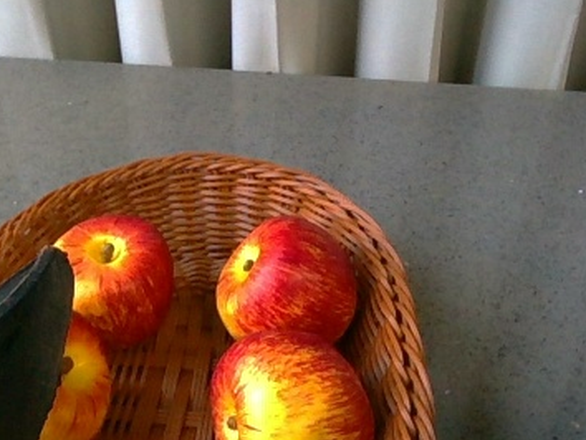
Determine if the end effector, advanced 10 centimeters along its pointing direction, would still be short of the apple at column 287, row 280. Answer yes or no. yes
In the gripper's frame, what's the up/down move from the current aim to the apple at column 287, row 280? Nudge it 15.5 centimeters down.
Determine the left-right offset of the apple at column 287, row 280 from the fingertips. My estimate is 0.2 centimeters left.
